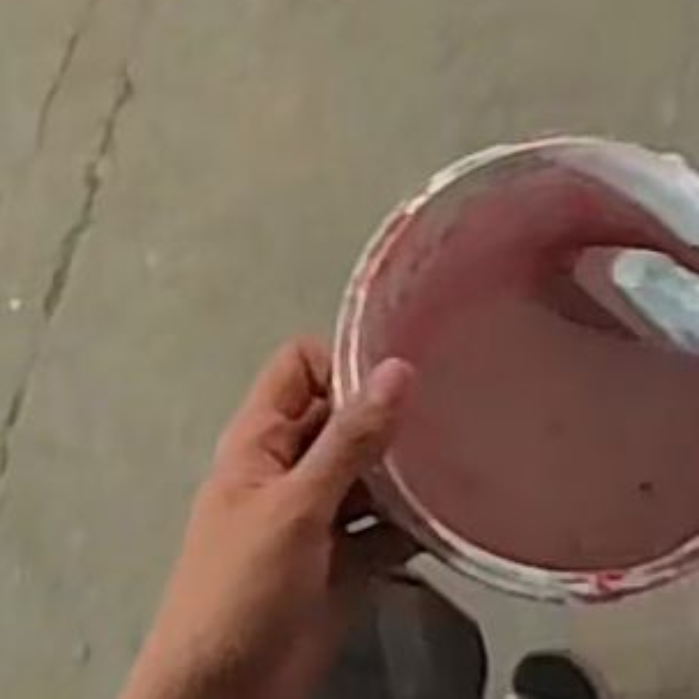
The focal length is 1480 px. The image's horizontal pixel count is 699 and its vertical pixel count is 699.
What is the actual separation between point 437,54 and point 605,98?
193 millimetres

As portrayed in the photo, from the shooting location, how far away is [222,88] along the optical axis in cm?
162.8

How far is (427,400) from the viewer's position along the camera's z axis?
663 millimetres

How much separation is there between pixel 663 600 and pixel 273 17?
762 mm

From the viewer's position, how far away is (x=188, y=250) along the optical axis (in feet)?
5.254

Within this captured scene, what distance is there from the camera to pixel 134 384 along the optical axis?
1.590 metres

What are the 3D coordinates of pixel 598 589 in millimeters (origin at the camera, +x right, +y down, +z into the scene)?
(86, 83, 508)

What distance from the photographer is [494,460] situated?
0.667 metres

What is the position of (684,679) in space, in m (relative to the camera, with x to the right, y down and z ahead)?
(0.354, 0.349, 1.551)

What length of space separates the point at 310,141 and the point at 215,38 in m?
0.161

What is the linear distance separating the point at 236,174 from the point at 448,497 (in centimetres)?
98.8

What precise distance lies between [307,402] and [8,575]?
1118mm

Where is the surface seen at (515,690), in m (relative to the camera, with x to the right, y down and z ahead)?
(0.169, 0.347, 1.490)

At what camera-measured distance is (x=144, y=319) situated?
1.596 metres

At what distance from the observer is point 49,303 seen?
5.269 feet

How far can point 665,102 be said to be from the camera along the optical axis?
162.4cm

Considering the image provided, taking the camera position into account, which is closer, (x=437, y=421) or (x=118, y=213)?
(x=437, y=421)

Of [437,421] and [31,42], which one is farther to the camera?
[31,42]

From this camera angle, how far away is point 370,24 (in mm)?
1644

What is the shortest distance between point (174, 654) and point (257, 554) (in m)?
0.043

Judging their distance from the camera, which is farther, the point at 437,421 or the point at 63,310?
the point at 63,310
